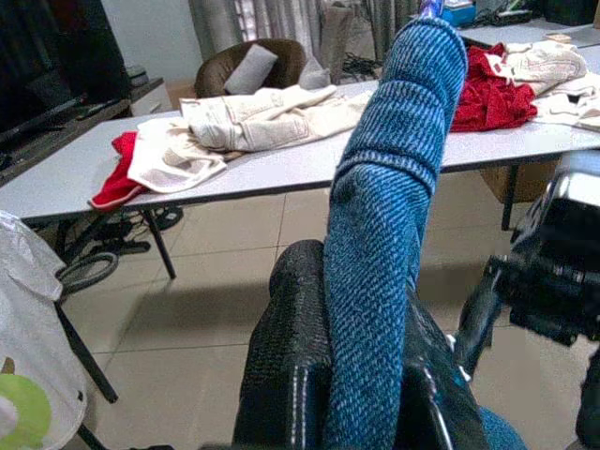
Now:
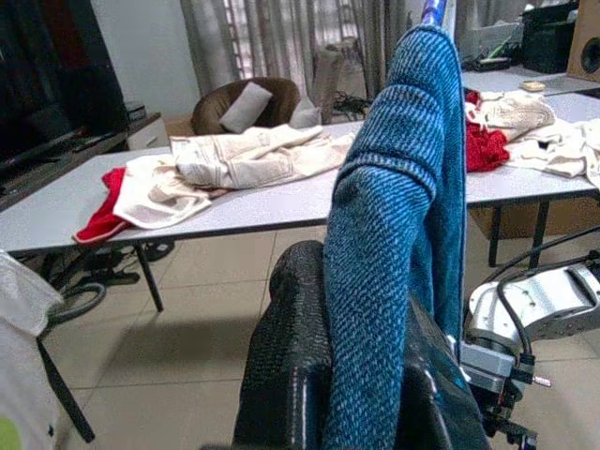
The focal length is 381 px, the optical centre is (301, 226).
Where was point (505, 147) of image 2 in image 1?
[533, 102]
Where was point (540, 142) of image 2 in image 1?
[570, 96]
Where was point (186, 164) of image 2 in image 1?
[199, 126]
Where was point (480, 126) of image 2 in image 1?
[506, 79]
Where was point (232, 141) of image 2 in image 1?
[244, 102]
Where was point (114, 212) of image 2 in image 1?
[129, 176]
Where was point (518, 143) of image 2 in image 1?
[546, 98]
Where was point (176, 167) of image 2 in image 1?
[190, 129]
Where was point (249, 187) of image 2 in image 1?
[265, 148]
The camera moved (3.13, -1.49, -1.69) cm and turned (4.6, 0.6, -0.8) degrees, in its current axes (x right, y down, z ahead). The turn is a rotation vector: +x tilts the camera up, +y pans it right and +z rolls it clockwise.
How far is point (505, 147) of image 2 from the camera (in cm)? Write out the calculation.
Match in image 1: (533, 102)
Lens distortion: small
Corrected for the turn = (533, 102) rotated by (-4.6, -0.6, 0.8) degrees = (524, 139)
Parallax in x = 524 - 505 = 19 px
Pixels from centre = 524 - 301 = 223 px
Depth = (focal length × move right - pixels from centre × move ahead) / parallax = (381 × 3.13 - 223 × (-1.69)) / 19 = (1192.53 - (-376.87)) / 19 = 1569.4 / 19 = 82.6 cm
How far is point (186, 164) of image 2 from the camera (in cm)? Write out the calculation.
Match in image 1: (199, 126)
Lens distortion: small
Corrected for the turn = (199, 126) rotated by (-4.6, -0.6, 0.8) degrees = (198, 156)
Parallax in x = 198 - 186 = 12 px
Pixels from centre = 198 - 301 = -103 px
Depth = (focal length × move right - pixels from centre × move ahead) / parallax = (381 × 3.13 - (-103) × (-1.69)) / 12 = (1192.53 - 174.07) / 12 = 1018.46 / 12 = 84.9 cm
